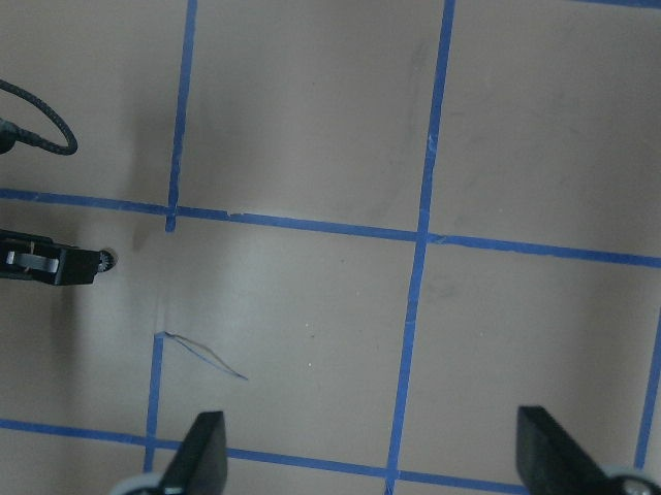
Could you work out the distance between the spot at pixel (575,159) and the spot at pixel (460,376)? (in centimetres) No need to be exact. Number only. 23
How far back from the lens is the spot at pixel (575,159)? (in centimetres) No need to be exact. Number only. 45
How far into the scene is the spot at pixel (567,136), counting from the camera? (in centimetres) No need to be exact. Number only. 45
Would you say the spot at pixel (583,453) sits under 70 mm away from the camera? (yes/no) no
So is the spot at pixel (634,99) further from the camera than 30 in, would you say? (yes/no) no
